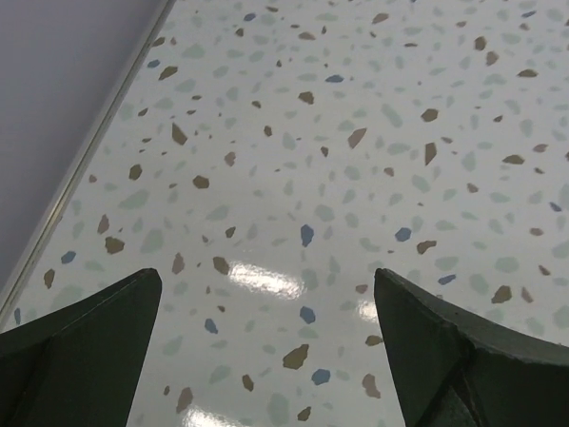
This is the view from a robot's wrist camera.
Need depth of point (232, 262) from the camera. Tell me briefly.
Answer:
13.7 in from the camera.
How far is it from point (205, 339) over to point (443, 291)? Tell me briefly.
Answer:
Best guess: 8.4 in.
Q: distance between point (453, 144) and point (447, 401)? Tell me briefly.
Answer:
Roughly 13.1 in.
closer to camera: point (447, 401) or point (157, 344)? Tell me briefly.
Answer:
Should be point (447, 401).
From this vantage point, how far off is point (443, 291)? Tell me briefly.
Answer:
Point (443, 291) sits about 12.5 in away.
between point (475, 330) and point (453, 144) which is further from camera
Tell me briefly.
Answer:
I think point (453, 144).
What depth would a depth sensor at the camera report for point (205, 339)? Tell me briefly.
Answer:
I'd say 12.8 in.
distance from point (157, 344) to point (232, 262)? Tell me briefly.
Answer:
I'd say 3.9 in.
